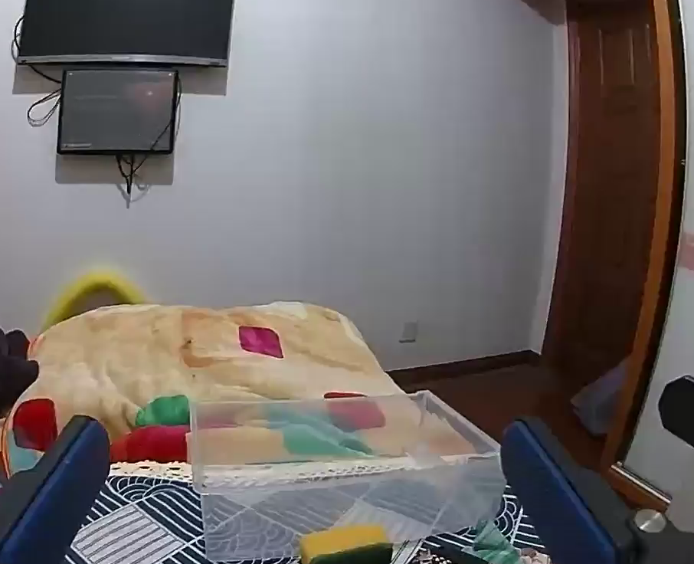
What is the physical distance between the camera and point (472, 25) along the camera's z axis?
1.879 meters

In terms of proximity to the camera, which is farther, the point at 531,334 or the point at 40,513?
the point at 531,334

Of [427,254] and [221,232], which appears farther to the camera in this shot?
[427,254]

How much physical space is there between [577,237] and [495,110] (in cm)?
74.4

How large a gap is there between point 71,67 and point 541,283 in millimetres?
2356

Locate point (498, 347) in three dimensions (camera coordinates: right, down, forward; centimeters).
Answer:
(79.5, 33.8, 236.7)

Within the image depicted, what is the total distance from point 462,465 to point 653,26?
2232 mm

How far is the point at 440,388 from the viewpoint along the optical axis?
6.949 ft

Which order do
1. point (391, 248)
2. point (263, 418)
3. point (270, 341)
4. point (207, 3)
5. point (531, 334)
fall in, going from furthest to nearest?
1. point (531, 334)
2. point (391, 248)
3. point (207, 3)
4. point (270, 341)
5. point (263, 418)

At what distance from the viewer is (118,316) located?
2.789 ft

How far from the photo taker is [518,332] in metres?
2.411

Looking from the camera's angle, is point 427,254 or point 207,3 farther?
point 427,254

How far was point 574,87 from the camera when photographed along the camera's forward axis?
2.081m

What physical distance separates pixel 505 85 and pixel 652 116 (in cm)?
72.3

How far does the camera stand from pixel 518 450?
110 mm

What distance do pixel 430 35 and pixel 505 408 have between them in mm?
1646

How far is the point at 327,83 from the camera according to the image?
5.446 ft

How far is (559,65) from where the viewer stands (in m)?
2.127

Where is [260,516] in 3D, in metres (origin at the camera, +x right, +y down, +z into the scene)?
(-0.058, 0.164, 0.295)

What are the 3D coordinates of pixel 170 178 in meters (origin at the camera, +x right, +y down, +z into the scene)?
(-0.595, -0.356, 1.496)

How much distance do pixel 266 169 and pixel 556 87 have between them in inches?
64.13

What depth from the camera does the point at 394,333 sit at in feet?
6.716

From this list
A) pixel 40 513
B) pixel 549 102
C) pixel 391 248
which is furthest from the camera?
pixel 549 102
